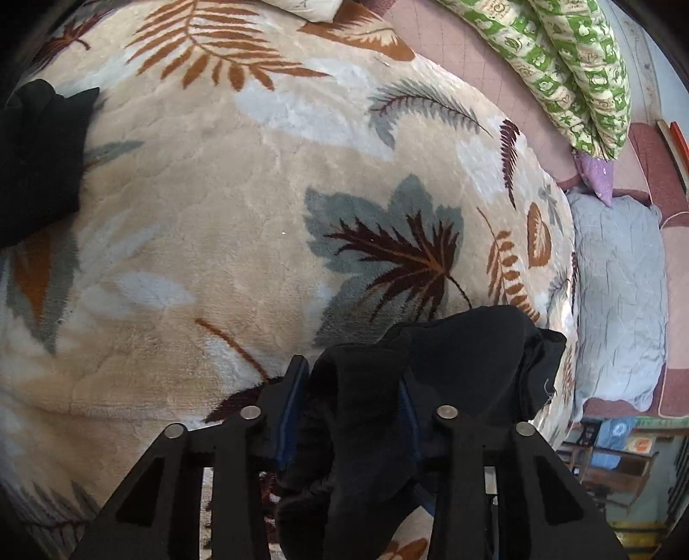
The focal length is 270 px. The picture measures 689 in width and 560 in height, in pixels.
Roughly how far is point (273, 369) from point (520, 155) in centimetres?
53.7

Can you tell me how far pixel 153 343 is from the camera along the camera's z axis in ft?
0.31

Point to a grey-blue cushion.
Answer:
(620, 297)

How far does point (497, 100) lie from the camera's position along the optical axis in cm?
32.0

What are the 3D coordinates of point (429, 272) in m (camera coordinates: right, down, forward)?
(0.062, -0.019, 0.199)

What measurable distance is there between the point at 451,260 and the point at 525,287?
180 millimetres

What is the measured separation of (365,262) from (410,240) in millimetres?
47

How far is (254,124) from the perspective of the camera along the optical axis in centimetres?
12.8

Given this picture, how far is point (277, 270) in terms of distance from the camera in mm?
133

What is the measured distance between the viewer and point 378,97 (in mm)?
187

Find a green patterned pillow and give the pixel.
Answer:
(573, 73)

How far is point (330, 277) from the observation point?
0.495 feet

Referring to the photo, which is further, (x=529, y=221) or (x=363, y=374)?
(x=529, y=221)

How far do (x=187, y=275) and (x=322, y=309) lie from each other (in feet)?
0.24

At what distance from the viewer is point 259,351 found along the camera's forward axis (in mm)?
123

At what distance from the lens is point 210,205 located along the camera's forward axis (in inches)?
4.51

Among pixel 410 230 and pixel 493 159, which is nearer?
pixel 410 230

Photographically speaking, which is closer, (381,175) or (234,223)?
(234,223)

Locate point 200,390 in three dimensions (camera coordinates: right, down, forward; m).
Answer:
(-0.067, 0.043, 0.104)
